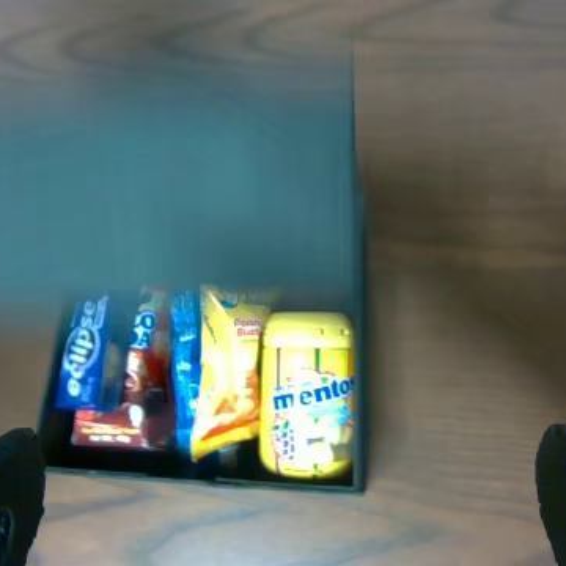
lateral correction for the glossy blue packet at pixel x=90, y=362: left
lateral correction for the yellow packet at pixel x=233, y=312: left
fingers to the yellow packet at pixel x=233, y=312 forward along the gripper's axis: 209 millimeters
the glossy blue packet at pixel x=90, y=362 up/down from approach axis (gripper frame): 114 millimeters down
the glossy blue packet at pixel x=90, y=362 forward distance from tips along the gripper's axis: 206 millimeters
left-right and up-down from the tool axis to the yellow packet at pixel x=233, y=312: 32 millimeters left, 79 millimeters down
